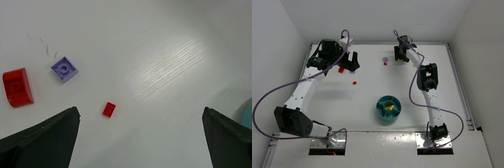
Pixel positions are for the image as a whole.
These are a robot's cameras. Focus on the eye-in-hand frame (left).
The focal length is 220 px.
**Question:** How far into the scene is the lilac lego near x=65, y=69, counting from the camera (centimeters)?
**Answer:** 37.7

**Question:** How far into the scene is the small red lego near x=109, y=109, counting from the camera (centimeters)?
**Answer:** 38.5

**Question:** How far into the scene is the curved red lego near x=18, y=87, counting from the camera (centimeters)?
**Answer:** 36.0

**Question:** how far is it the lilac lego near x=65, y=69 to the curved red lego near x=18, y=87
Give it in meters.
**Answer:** 0.080

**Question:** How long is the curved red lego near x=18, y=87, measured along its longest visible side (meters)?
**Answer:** 0.060

